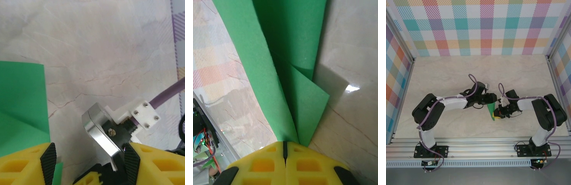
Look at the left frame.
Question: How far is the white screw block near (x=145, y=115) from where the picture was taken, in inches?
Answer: 4.5 inches.

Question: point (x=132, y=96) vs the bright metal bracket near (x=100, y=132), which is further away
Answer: Point (x=132, y=96).

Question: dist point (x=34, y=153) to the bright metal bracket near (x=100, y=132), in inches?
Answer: 2.4 inches.

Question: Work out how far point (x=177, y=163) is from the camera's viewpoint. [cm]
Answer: 6.5 centimeters.

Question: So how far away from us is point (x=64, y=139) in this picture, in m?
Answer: 0.164 meters.

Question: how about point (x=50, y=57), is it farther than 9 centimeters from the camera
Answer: Yes.

